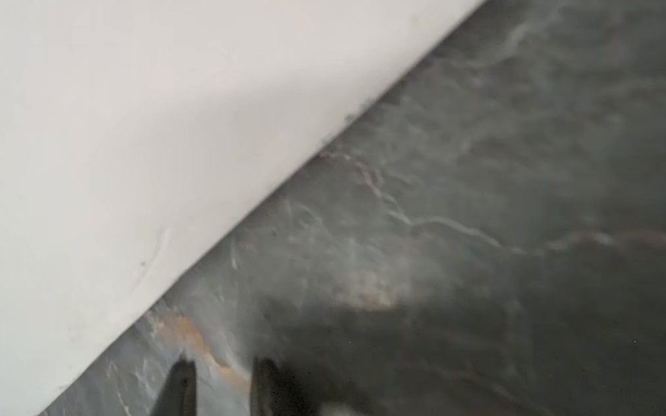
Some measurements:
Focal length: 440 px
Looking through the camera, the surface at (370,162) is about 80 mm away.
Looking at the surface at (103,380) and the surface at (185,226), the one further back is the surface at (103,380).
distance from the surface at (387,257) to the surface at (353,349) is roughly 18 mm
Of the surface at (200,384) and the surface at (353,349), the more distant from the viewpoint is the surface at (200,384).
The surface at (387,257) is at a depth of 81 mm.
The distance from the camera to the surface at (333,264) is 88 mm.
